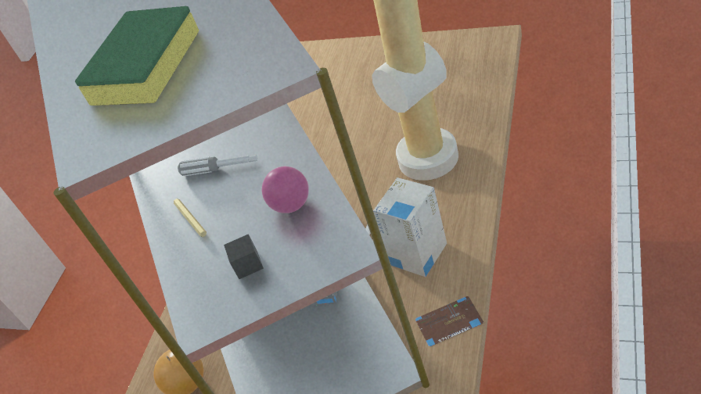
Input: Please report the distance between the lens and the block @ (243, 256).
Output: approx. 84.4 cm
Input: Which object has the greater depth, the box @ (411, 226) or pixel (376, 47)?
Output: pixel (376, 47)
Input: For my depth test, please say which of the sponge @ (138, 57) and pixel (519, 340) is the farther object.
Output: pixel (519, 340)
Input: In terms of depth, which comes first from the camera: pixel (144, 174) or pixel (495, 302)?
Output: pixel (144, 174)
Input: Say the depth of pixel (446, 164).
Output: approx. 127.7 cm
